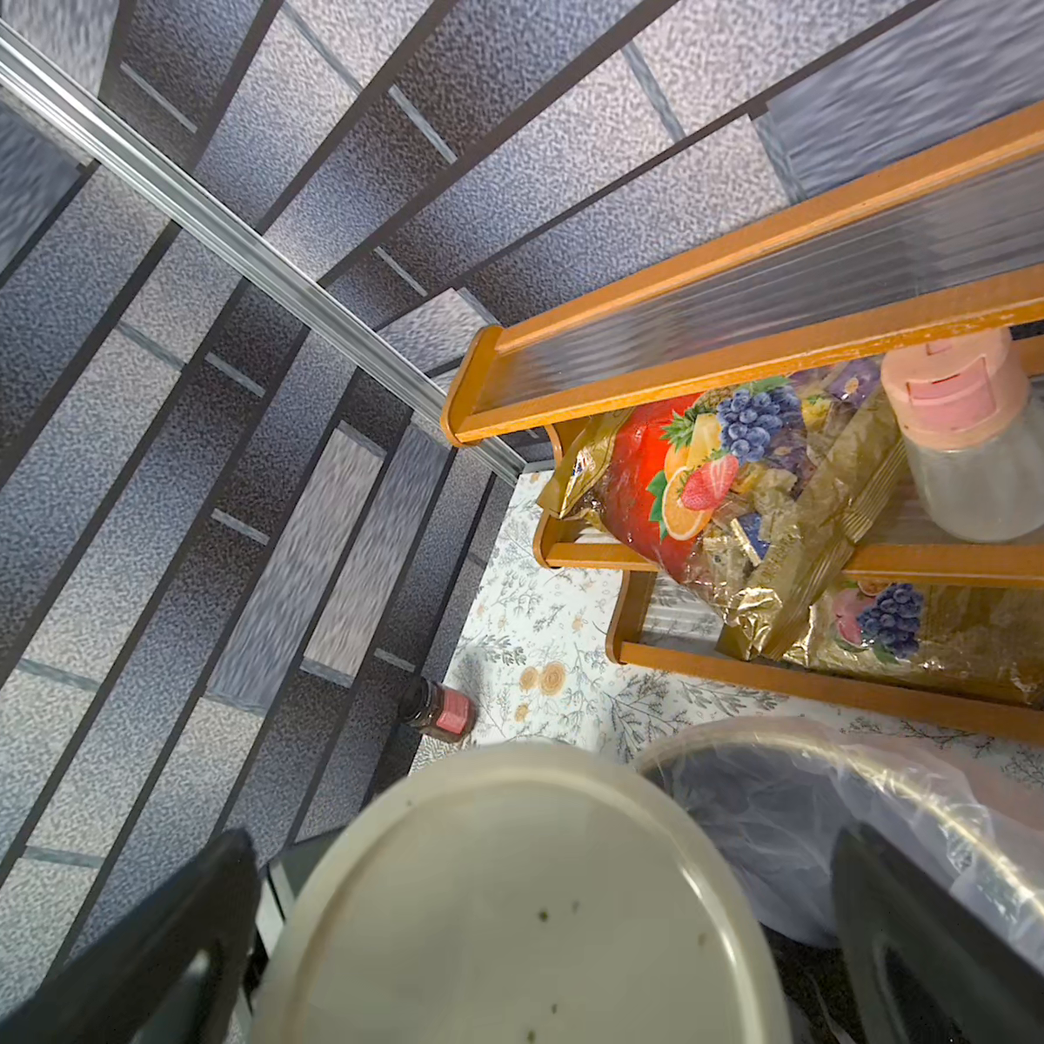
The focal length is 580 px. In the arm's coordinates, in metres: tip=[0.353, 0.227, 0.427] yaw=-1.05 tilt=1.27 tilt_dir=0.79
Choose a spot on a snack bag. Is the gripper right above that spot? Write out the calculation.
Snack bag: at (741, 480)
Where the gripper would land: (833, 954)
Error right in the image: about -0.008 m
Error up in the image: about 0.244 m
Image right, in the arm's axes = (cos(yaw), sin(yaw)) = (cos(-1.05), sin(-1.05)) = (0.498, -0.867)
Image up, in the arm's axes = (-sin(yaw), cos(yaw)) = (0.867, 0.498)
Move = error right * image right + error up * image up = -0.008 * (0.498, -0.867) + 0.244 * (0.867, 0.498) = (0.208, 0.128) m
New position = tip + move = (0.353, 0.227) + (0.208, 0.128) = (0.561, 0.355) m
Distance to move = sqrt(0.208^2 + 0.128^2) = 0.244 m
Lined up (within 0.02 m)? 0.244 >= 0.02, so no
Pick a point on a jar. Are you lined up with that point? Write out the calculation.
Jar: at (985, 447)
Where the gripper would land: (833, 954)
Error right in the image: about 0.104 m
Error up in the image: about 0.178 m
Image right, in the arm's axes = (cos(yaw), sin(yaw)) = (cos(-1.05), sin(-1.05)) = (0.498, -0.867)
Image up, in the arm's axes = (-sin(yaw), cos(yaw)) = (0.867, 0.498)
Move = error right * image right + error up * image up = 0.104 * (0.498, -0.867) + 0.178 * (0.867, 0.498) = (0.206, -0.002) m
New position = tip + move = (0.353, 0.227) + (0.206, -0.002) = (0.559, 0.225) m
Distance to move = sqrt(0.206^2 + (-0.002)^2) = 0.206 m
Lined up (within 0.02 m)? 0.206 >= 0.02, so no
